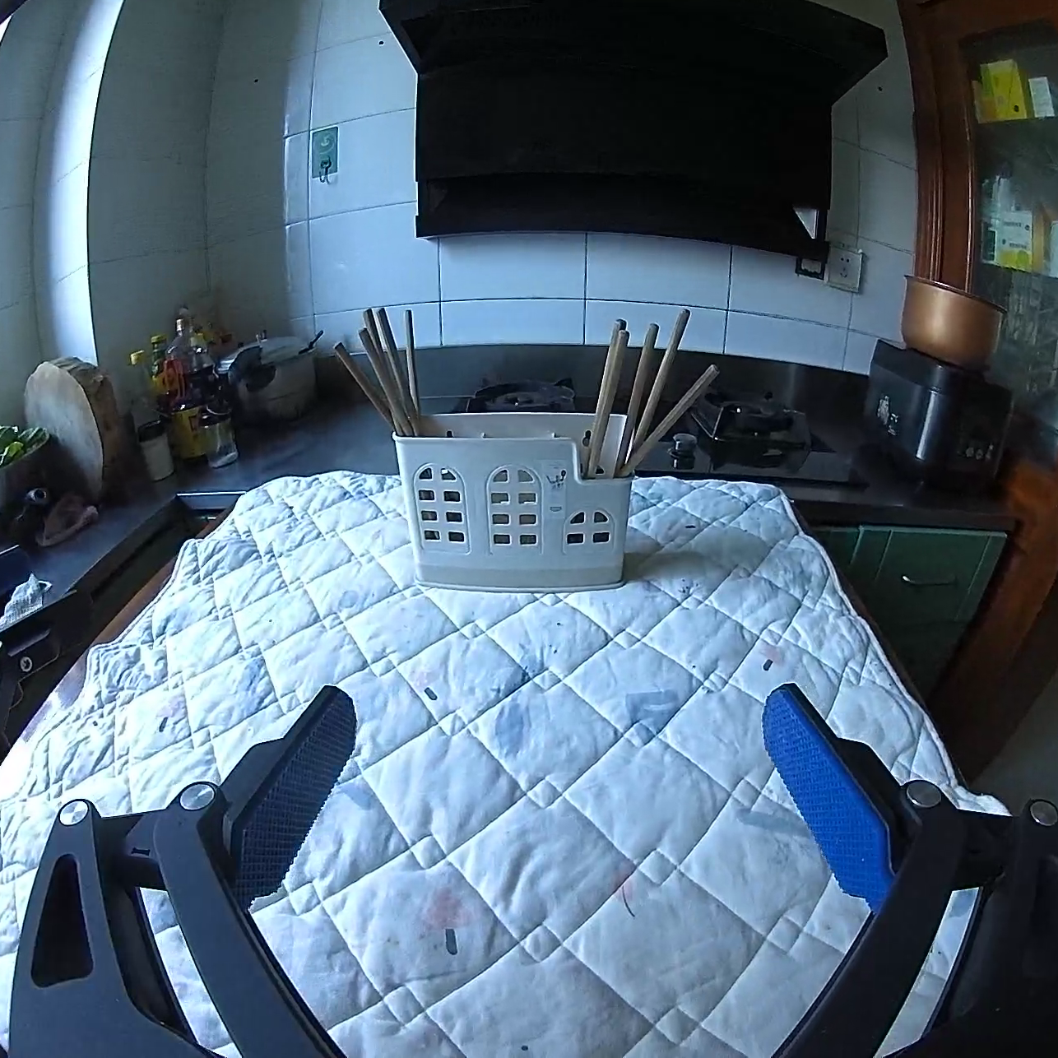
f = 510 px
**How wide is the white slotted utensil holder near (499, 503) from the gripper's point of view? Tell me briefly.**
The real-world width of the white slotted utensil holder near (499, 503) is close to 18.6 centimetres.

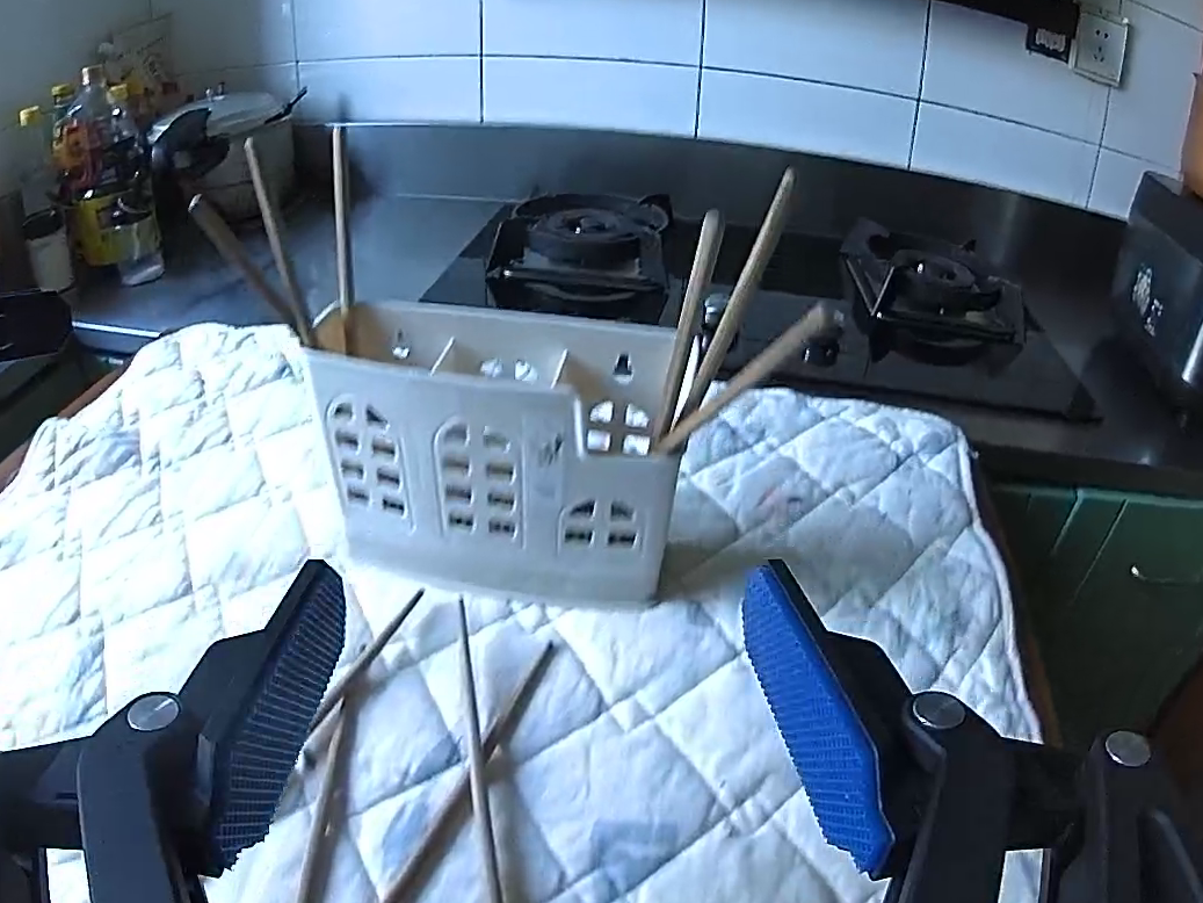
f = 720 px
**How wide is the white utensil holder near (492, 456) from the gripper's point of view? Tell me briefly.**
The real-world width of the white utensil holder near (492, 456) is close to 18.1 centimetres.

